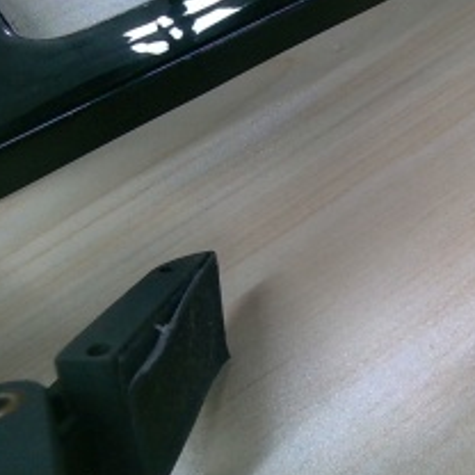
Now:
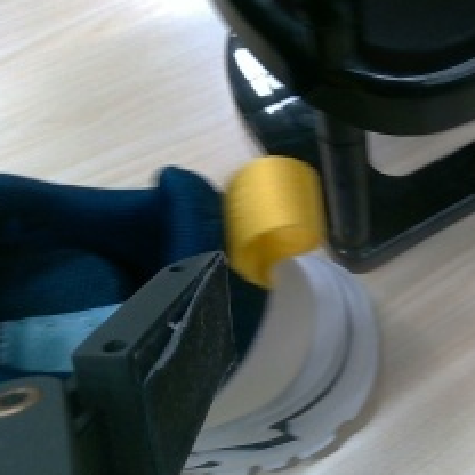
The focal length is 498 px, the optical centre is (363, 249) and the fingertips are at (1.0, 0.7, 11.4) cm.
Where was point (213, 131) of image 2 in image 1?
out of view
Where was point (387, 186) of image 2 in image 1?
[33, 53]
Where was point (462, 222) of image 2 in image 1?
[177, 110]
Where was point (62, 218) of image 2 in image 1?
out of view
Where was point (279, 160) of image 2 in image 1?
out of view
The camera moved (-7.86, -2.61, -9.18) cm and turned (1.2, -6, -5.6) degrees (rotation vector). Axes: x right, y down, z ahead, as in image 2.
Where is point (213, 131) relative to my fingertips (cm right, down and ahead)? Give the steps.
Same point in image 1: out of view, so can't triangulate
Depth by eye ≈ 26.5 cm
Right of the camera = (x − centre x) × depth ÷ focal length = (213 − 363) × 26.5 ÷ 498 = -8.0 cm
Down from the camera = (y − centre y) × depth ÷ focal length = (131 − 249) × 26.5 ÷ 498 = -6.3 cm
From the fingertips = (right, down, depth) − fingertips = (-8.0, -6.3, 26.5) − (1.0, 0.7, 11.4) = (-9.0, -7.0, 15.1) cm
Would the fingertips close on that exact spot? no
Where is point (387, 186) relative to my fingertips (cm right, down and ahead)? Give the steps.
Same point in image 1: (33, 53)
Lens distortion: small
With the camera's turn undone = (33, 53) rotated by (-1.2, 6, 5.6) degrees = (124, 49)
Disparity in x = 124 − 387 = -263 px
Pixels from centre = 124 − 363 = -239 px
Depth = (focal length × move right − pixels from centre × move ahead) ÷ disparity = (498 × (-7.86) − (-239) × (-9.18)) ÷ (-263) = (-3914.28 − 2194.02) ÷ (-263) = -6108.3 ÷ (-263) = 23.2 cm
Right of the camera = (x − centre x) × depth ÷ focal length = (387 − 363) × 23.2 ÷ 498 = 1.1 cm
Down from the camera = (y − centre y) × depth ÷ focal length = (186 − 249) × 23.2 ÷ 498 = -2.9 cm
From the fingertips = (right, down, depth) − fingertips = (1.1, -2.9, 23.2) − (1.0, 0.7, 11.4) = (0.1, -3.6, 11.8) cm
Would the fingertips close on that exact spot? no
